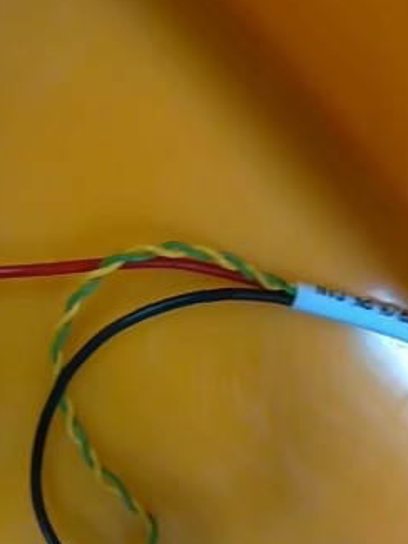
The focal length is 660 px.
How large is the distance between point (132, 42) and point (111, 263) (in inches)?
1.29

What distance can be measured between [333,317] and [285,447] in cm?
2.4

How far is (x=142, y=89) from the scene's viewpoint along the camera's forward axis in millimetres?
99

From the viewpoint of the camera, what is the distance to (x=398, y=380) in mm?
115

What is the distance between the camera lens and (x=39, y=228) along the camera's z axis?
10.1cm

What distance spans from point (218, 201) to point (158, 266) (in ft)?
0.045

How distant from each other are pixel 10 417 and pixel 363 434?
6.0 cm

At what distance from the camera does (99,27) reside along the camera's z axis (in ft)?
0.315

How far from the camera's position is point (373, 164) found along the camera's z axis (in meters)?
0.106

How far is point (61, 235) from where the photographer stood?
3.99 inches

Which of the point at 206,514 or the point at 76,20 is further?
the point at 206,514

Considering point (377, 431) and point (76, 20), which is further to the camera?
point (377, 431)

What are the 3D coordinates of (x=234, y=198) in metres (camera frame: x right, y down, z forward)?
(0.005, -0.011, 0.104)

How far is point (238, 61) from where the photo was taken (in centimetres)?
10.0

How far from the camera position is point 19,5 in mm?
94

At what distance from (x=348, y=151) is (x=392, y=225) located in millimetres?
14

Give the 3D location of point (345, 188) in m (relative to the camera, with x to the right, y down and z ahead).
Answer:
(0.021, -0.013, 0.106)

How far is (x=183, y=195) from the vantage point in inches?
4.05

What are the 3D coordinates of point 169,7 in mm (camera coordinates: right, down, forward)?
(-5, -38, 97)

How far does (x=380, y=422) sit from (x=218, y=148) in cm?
5.4
